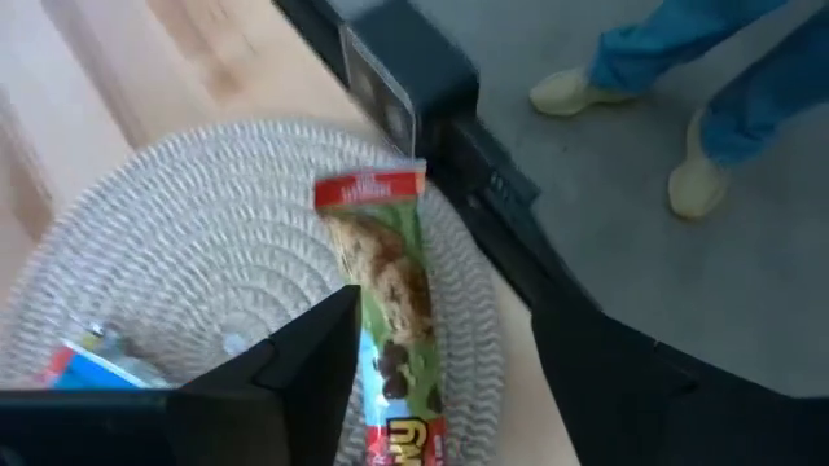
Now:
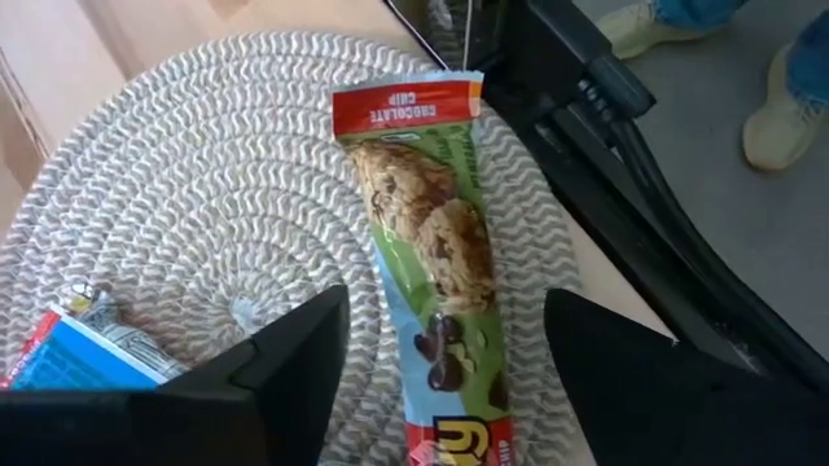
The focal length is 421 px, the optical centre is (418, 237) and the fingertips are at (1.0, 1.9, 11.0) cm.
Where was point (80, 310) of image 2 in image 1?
[92, 346]
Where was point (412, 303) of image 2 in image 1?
[372, 335]
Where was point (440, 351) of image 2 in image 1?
[391, 370]
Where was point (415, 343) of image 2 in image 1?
[373, 365]
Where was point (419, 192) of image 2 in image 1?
[377, 252]
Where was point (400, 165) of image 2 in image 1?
[364, 231]
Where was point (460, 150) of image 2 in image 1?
[408, 220]
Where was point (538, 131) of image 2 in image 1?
[468, 201]
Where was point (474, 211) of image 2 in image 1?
[418, 266]
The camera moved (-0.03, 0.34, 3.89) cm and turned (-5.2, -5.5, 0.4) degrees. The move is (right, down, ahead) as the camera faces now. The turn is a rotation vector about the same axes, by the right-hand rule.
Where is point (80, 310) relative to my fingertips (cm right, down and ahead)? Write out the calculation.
Same point in image 1: (92, 346)
Lens distortion: small
Without the rotation = (92, 346) rotated by (5.2, 5.5, -0.4) degrees = (158, 302)
Parallax in x = 158 − 80 = 78 px
Pixels from centre = 158 − 418 = -260 px
Depth = (focal length × move right − pixels from centre × move ahead) / parallax = (421 × (-0.03) − (-260) × 3.89) / 78 = (-12.63 − (-1011.4)) / 78 = 998.77 / 78 = 12.8 cm
Right of the camera = (x − centre x) × depth / focal length = (80 − 418) × 12.8 / 421 = -10.3 cm
Down from the camera = (y − centre y) × depth / focal length = (310 − 237) × 12.8 / 421 = 2.2 cm
Offset = (right, down, depth) − fingertips = (-10.3, 2.2, 12.8) − (1.0, 1.9, 11.0) = (-11.3, 0.3, 1.8) cm
Between the fingers? no
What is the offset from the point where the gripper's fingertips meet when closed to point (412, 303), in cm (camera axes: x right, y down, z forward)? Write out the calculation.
Same point in image 1: (372, 335)
Lens distortion: small
Without the rotation = (372, 335) rotated by (5.2, 5.5, -0.4) degrees = (414, 295)
Parallax in y = 295 − 303 = -8 px, too small to triangulate
Estimated depth ≈ 10.5 cm
Right of the camera = (x − centre x) × depth / focal length = (412 − 418) × 10.5 / 421 = -0.1 cm
Down from the camera = (y − centre y) × depth / focal length = (303 − 237) × 10.5 / 421 = 1.6 cm
Offset = (right, down, depth) − fingertips = (-0.1, 1.6, 10.5) − (1.0, 1.9, 11.0) = (-1.1, -0.3, -0.5) cm
Between the fingers? yes
